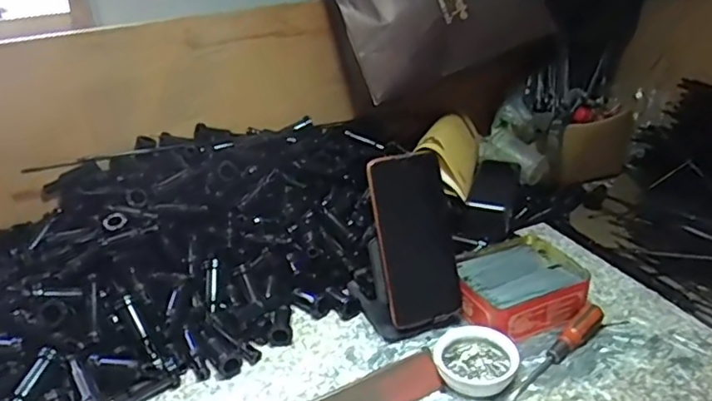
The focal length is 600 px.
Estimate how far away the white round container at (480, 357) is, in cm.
54.7
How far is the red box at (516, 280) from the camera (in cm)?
62.1
